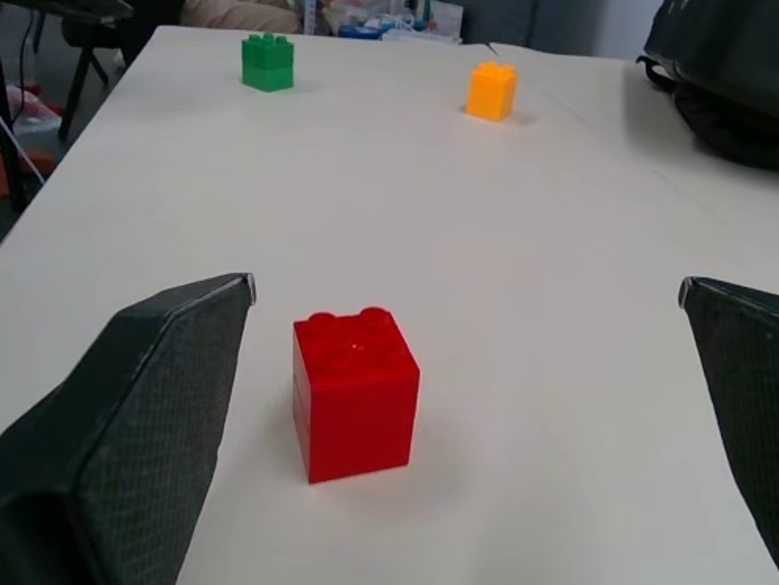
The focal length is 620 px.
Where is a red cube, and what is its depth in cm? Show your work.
Location: (353, 391)
Endpoints: (354, 314), (360, 474)
Apparent span = √((360 − 354)² + (474 − 314)²) = 160 px
True span ≈ 5.0 cm
Depth = focal length × true span / apparent span = 620 × 5.0 / 160 = 19.4 cm
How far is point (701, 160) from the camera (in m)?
0.527
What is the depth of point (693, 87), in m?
0.551
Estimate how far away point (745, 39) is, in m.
0.462
